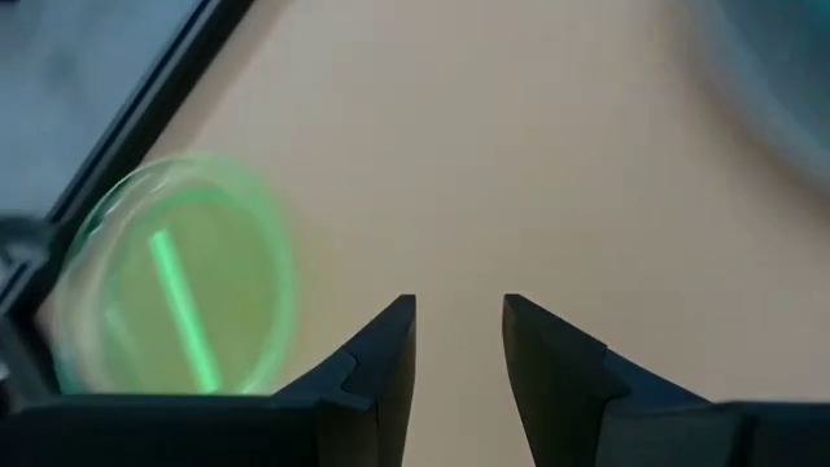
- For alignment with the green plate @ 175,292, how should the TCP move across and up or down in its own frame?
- left 143 mm, then down 50 mm
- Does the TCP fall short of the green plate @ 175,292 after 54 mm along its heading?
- yes
